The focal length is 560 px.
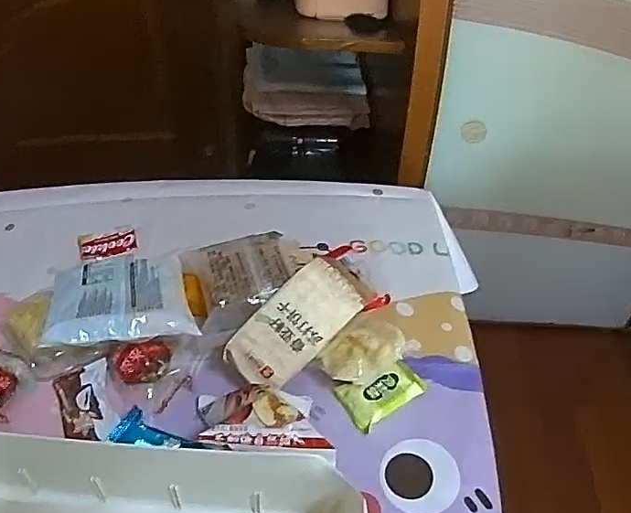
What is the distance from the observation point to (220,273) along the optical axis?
1.567 ft

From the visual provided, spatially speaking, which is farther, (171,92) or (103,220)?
(171,92)

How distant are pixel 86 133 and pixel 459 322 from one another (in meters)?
1.46

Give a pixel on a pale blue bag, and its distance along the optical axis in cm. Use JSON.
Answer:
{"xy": [116, 297], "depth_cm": 46.4}

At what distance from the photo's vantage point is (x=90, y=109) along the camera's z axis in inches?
62.46

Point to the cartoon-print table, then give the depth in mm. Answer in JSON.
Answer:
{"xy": [432, 494], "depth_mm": 405}

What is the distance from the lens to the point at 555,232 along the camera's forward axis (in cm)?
124.2

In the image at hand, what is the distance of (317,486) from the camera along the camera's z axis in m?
0.35

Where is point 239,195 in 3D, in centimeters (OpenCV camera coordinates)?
(-8.8, -7.4, 66.5)

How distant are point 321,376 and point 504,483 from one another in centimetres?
86.7

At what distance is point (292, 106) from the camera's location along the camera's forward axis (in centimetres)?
127.1

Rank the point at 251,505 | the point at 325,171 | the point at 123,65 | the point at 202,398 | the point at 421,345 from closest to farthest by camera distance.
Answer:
1. the point at 251,505
2. the point at 202,398
3. the point at 421,345
4. the point at 325,171
5. the point at 123,65

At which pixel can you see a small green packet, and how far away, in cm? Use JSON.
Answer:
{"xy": [379, 390], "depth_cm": 45.4}

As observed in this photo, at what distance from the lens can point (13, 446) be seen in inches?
12.92

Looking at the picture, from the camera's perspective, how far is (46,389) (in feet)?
1.47

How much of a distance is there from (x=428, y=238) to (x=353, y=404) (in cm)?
25.1

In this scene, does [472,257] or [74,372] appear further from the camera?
[472,257]

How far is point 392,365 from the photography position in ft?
1.50

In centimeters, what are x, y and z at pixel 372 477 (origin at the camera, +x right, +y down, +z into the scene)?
(4.9, 16.9, 41.2)

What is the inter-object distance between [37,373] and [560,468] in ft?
3.82
